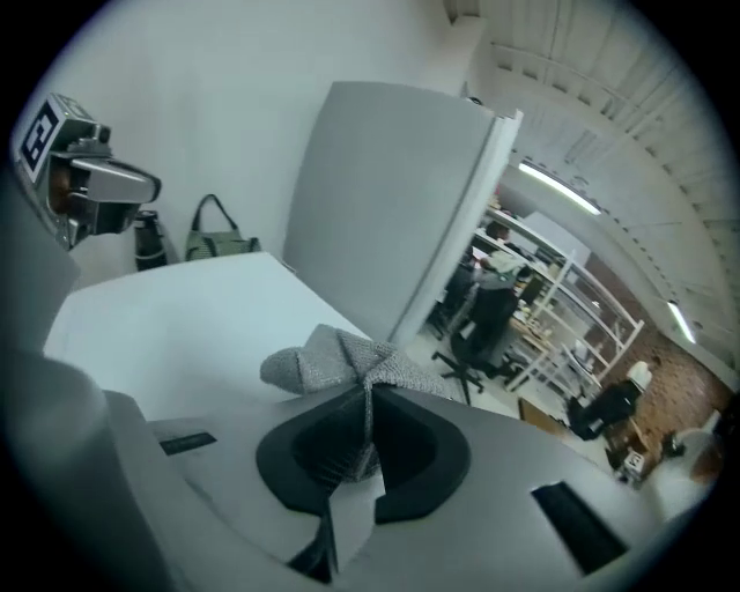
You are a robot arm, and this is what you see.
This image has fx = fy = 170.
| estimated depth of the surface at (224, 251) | 48 centimetres |
